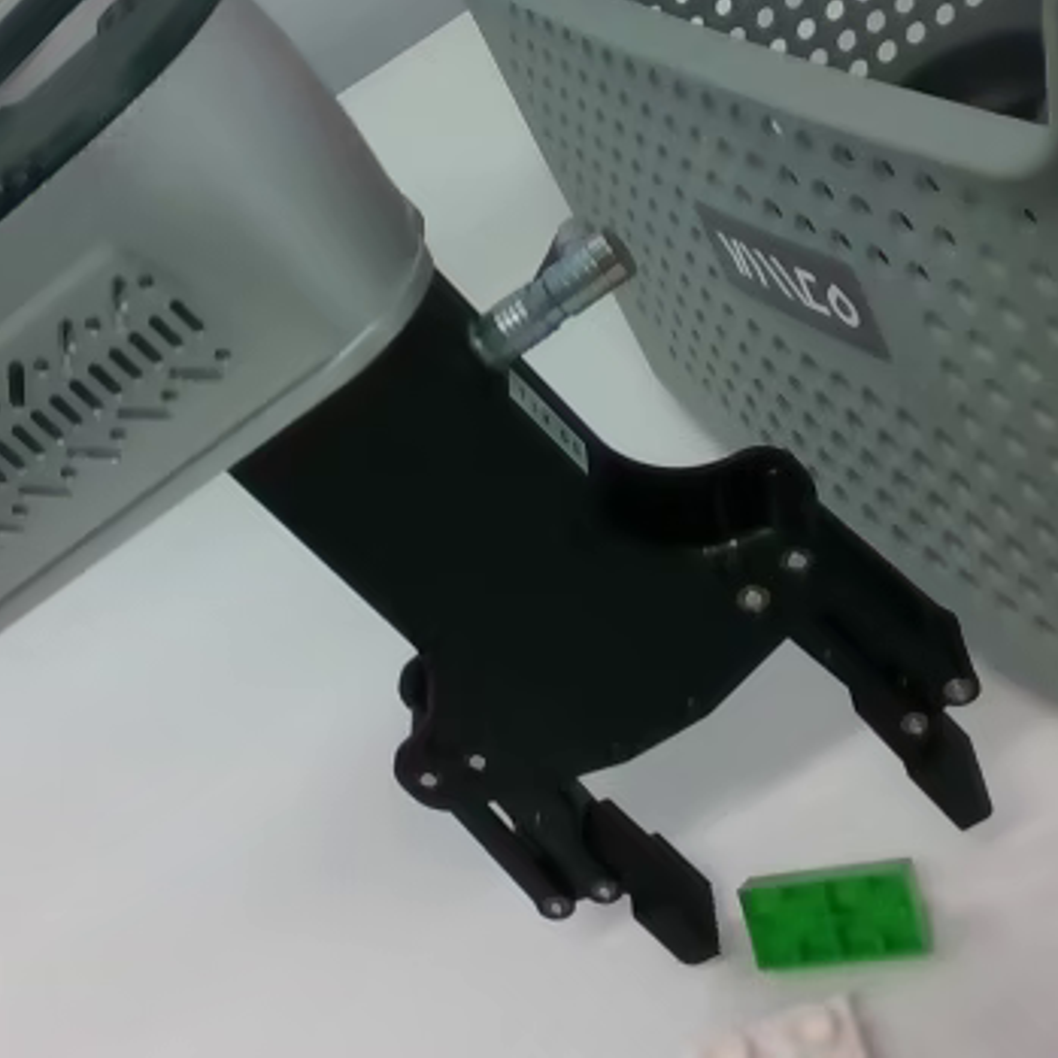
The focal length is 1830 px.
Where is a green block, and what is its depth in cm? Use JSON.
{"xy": [847, 914], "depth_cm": 34.7}
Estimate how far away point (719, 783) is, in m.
0.40
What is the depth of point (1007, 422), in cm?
30.4
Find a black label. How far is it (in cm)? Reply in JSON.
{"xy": [813, 286], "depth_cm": 34.3}
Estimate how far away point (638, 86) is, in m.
0.36
